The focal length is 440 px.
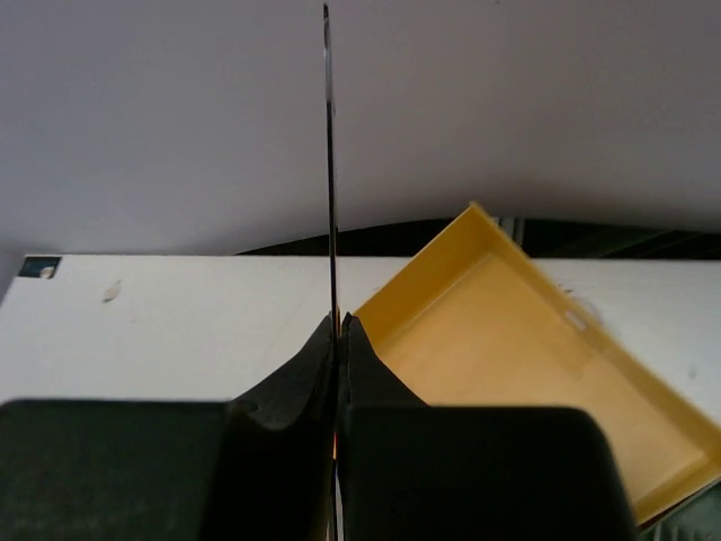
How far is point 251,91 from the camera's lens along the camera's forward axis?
24.5 cm

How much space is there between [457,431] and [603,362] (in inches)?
10.94

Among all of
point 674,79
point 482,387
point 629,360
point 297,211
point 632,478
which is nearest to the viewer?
point 674,79

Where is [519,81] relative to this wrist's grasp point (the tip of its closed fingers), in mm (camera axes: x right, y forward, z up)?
(80, 55, 108)

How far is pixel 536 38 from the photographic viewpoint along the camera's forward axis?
0.595 ft

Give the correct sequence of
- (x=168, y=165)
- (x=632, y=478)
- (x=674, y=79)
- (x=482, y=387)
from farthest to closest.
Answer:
(x=168, y=165)
(x=482, y=387)
(x=632, y=478)
(x=674, y=79)

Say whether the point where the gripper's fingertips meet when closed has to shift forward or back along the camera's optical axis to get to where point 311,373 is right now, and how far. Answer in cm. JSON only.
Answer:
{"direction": "back", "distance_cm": 5.6}

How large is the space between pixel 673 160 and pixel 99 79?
0.326m

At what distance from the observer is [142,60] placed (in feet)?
0.781

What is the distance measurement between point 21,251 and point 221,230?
461 millimetres

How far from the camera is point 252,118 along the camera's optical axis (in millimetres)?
267

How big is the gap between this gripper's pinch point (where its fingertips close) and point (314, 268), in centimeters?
26.0

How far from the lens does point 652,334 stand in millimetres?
264

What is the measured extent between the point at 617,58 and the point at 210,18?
18.1cm

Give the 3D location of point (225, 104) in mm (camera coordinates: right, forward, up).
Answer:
(-80, 259, 102)

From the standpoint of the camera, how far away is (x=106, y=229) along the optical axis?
510 millimetres

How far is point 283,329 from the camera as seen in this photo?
1.292ft

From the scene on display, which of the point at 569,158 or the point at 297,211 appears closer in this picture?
the point at 569,158

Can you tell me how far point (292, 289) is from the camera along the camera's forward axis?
0.408m

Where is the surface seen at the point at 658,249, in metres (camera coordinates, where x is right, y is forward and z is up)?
(0.201, 0.294, 0.019)

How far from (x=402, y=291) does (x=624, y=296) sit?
0.467 feet

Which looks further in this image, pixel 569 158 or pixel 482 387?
pixel 482 387

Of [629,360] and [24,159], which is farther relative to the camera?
[24,159]

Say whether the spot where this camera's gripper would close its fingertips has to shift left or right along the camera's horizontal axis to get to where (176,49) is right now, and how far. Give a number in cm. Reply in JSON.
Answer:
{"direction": "left", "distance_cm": 8.9}

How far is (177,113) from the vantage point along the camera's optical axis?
278 mm

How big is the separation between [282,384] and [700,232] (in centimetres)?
31.0

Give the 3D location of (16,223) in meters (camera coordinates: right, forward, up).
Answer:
(-0.444, 0.562, 0.069)
